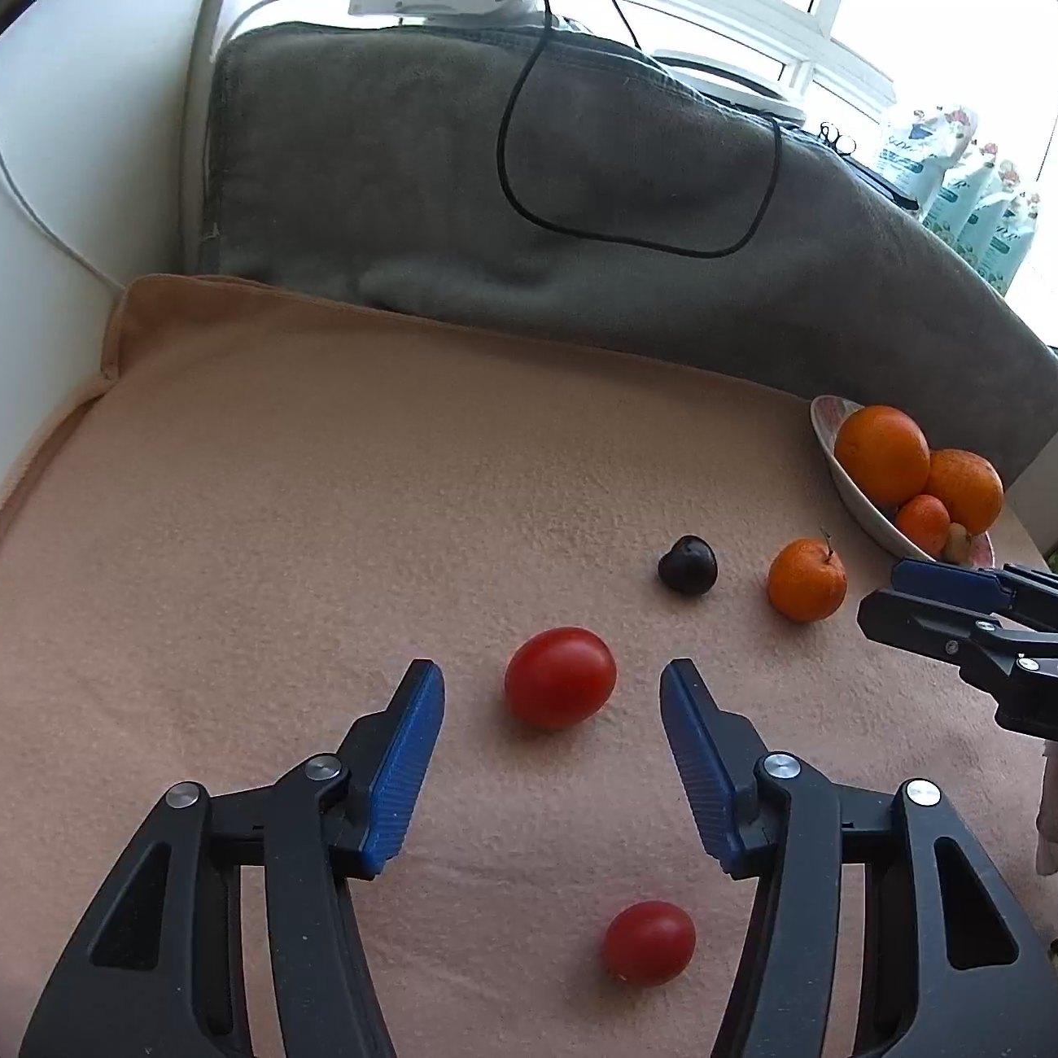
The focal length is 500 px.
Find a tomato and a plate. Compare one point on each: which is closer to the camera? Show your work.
Tomato: pixel (560, 677), depth ≈ 13.5 cm
Plate: pixel (827, 409), depth ≈ 31.5 cm
Depths: 13.5 < 31.5
Answer: tomato
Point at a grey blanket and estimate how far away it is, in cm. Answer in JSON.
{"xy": [351, 181], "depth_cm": 21.4}
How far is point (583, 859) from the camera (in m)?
0.12
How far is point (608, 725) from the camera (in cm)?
15.1
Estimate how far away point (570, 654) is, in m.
0.14
